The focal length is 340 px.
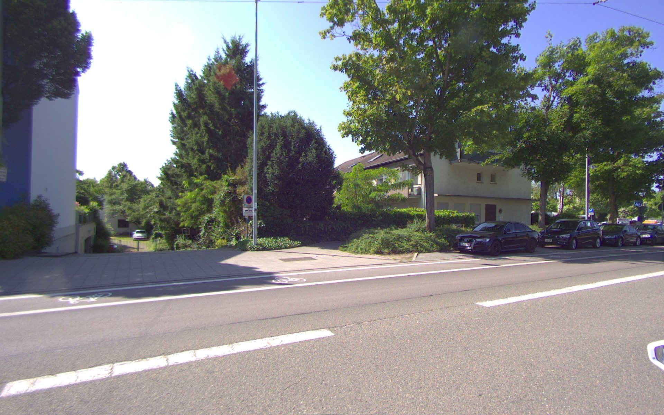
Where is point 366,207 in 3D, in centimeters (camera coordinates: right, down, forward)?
(189, -13, 1995)

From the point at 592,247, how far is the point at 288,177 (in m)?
16.6

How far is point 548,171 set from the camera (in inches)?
831

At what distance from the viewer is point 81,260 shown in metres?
10.2

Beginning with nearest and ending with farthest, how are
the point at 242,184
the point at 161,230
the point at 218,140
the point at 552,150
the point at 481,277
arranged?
the point at 481,277 → the point at 242,184 → the point at 552,150 → the point at 218,140 → the point at 161,230

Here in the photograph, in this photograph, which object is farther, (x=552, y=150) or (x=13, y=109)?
(x=552, y=150)

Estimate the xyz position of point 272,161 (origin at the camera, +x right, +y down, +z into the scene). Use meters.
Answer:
(-2.97, -2.24, 16.25)

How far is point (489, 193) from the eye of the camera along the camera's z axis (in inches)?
1221

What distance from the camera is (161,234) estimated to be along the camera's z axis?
44937 mm

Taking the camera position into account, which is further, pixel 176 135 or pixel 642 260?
pixel 176 135

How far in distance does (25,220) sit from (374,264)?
430 inches

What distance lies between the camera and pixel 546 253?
14487mm

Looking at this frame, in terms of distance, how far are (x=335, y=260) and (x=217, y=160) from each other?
1776 cm

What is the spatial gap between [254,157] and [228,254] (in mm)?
6259

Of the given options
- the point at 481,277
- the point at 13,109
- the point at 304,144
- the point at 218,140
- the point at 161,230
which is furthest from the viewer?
the point at 161,230

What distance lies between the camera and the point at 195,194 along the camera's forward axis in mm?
26531

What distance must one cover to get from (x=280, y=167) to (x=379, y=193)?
5986mm

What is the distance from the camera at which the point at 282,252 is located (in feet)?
42.5

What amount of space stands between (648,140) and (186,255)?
106 ft

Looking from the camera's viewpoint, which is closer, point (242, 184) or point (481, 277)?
point (481, 277)

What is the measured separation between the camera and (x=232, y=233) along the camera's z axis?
22517mm

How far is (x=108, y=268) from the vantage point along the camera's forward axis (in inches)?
363

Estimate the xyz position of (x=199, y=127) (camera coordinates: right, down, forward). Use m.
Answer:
(-11.13, -6.54, 27.99)
